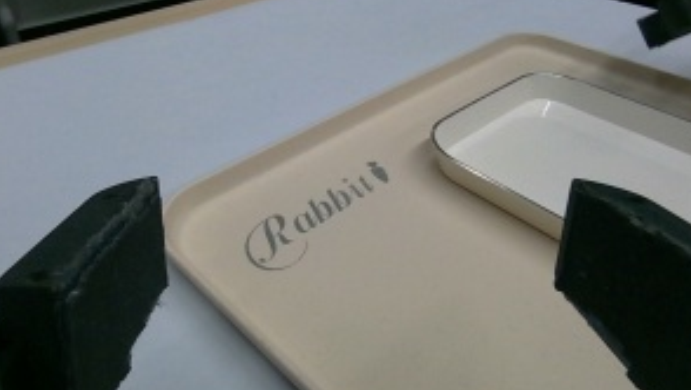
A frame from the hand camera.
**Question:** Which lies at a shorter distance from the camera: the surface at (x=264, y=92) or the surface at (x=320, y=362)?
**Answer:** the surface at (x=320, y=362)

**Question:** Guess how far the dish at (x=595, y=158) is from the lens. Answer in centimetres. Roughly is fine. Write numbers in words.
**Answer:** thirty-two centimetres

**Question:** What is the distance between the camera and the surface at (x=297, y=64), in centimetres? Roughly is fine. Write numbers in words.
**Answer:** forty-one centimetres

